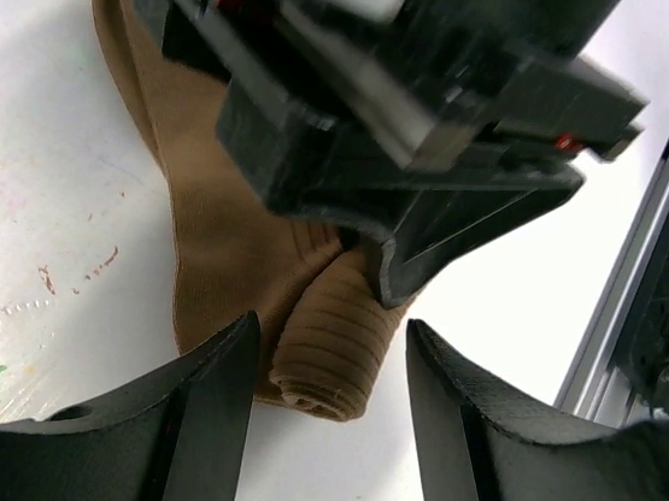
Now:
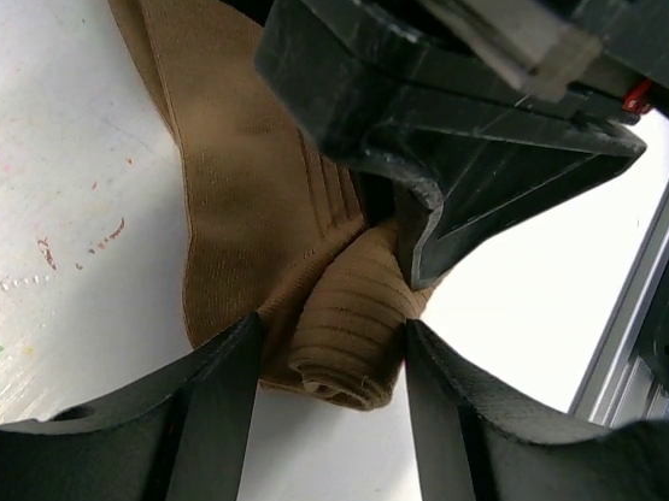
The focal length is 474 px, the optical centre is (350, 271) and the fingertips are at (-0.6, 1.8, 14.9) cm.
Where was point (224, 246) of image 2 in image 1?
[210, 271]
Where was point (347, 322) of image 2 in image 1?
[322, 340]
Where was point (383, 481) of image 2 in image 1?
[364, 488]
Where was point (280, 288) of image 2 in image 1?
[263, 307]
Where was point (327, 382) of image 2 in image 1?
[304, 395]
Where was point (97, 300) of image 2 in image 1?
[93, 322]
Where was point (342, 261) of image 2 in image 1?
[320, 283]
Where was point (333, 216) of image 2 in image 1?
[312, 239]
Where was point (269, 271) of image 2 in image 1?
[252, 292]
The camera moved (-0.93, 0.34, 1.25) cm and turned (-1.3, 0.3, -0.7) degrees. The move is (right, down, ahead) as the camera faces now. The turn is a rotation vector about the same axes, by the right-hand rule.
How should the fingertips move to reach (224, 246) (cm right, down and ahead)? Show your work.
Match in image 1: (210, 271)
Lens distortion: small
With the camera's turn undone = (210, 271) rotated by (1.3, -0.3, 0.7) degrees = (207, 259)
Disparity in x = 207 - 224 = -17 px
Pixels from centre = 207 - 350 = -143 px
Depth = (focal length · move right - pixels from centre · move ahead) / disparity = (474 · (-0.93) - (-143) · 1.25) / (-17) = (-440.82 - (-178.75)) / (-17) = -262.07 / (-17) = 15.4 cm
Right of the camera = (x - centre x) · depth / focal length = (224 - 350) · 15.4 / 474 = -4.1 cm
Down from the camera = (y - centre y) · depth / focal length = (246 - 271) · 15.4 / 474 = -0.8 cm
Offset = (right, down, depth) - fingertips = (-4.1, -0.8, 15.4) - (-0.6, 1.8, 14.9) = (-3.5, -2.6, 0.5) cm
Would the fingertips close on that exact spot? no
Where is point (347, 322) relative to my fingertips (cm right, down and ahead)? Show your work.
Match in image 1: (322, 340)
Lens distortion: small
With the camera's turn undone = (322, 340) rotated by (1.3, -0.3, 0.7) degrees = (319, 329)
Disparity in x = 319 - 347 = -28 px
Pixels from centre = 319 - 350 = -31 px
Depth = (focal length · move right - pixels from centre · move ahead) / disparity = (474 · (-0.93) - (-31) · 1.25) / (-28) = (-440.82 - (-38.75)) / (-28) = -402.07 / (-28) = 14.4 cm
Right of the camera = (x - centre x) · depth / focal length = (347 - 350) · 14.4 / 474 = -0.1 cm
Down from the camera = (y - centre y) · depth / focal length = (322 - 271) · 14.4 / 474 = 1.5 cm
Offset = (right, down, depth) - fingertips = (-0.1, 1.5, 14.4) - (-0.6, 1.8, 14.9) = (0.5, -0.3, -0.5) cm
Would the fingertips close on that exact spot? yes
